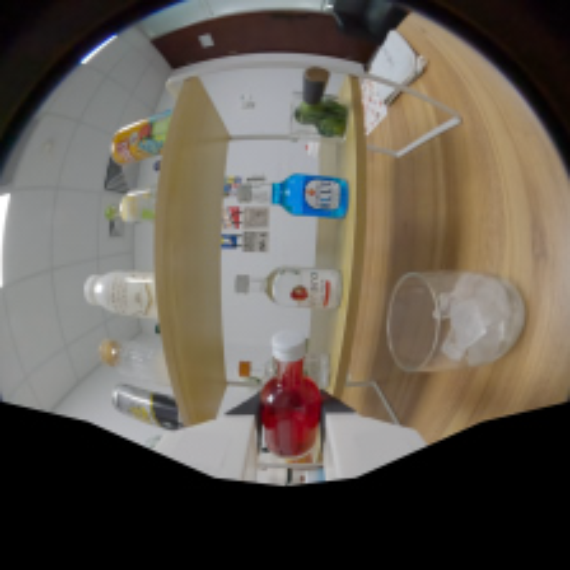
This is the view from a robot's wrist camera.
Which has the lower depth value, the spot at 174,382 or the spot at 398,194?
spot at 174,382
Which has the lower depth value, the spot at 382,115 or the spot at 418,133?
spot at 418,133
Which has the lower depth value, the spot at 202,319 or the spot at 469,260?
spot at 469,260
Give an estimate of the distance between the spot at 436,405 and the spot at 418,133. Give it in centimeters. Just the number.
42
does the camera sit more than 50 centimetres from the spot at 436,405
Nope
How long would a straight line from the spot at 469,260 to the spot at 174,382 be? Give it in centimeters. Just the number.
35
